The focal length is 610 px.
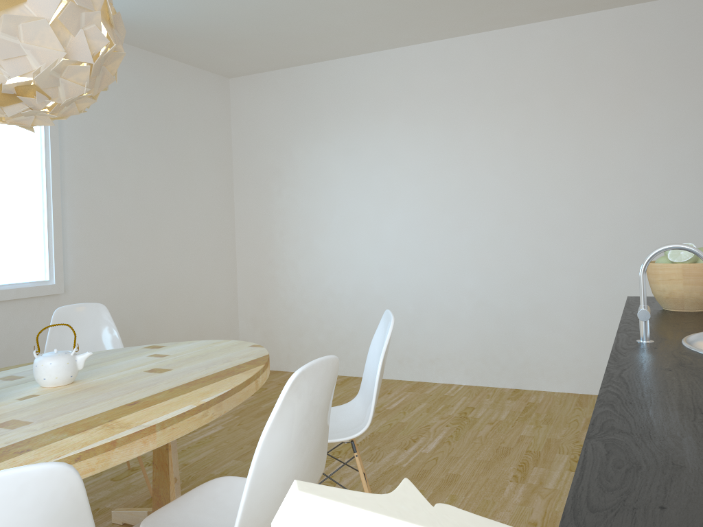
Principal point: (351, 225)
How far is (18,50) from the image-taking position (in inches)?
65.7

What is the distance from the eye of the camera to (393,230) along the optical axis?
16.3 ft

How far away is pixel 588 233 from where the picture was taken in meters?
4.31

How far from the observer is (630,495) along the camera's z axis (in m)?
0.59

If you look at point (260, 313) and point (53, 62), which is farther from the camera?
point (260, 313)

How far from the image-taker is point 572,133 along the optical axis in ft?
14.3

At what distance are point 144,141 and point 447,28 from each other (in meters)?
2.46

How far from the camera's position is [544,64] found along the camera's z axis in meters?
4.43

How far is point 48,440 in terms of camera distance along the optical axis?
5.00 feet

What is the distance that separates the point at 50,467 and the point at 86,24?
1333mm

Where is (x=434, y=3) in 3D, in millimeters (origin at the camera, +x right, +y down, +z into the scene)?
(550, -1460, 4004)

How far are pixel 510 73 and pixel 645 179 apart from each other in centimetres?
122

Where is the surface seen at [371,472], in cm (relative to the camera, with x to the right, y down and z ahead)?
(10, 125, 307)

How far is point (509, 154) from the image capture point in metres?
4.55

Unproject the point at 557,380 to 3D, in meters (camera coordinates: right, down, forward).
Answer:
(1.49, 1.13, 4.41)

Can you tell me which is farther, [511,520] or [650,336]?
[511,520]

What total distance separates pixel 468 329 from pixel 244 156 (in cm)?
255

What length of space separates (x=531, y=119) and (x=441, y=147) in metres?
0.71

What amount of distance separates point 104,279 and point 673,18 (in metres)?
4.29

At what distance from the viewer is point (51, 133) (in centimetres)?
391

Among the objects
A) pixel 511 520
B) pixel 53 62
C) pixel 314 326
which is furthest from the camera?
pixel 314 326

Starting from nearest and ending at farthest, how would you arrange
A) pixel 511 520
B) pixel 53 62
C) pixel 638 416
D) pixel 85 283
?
1. pixel 638 416
2. pixel 53 62
3. pixel 511 520
4. pixel 85 283
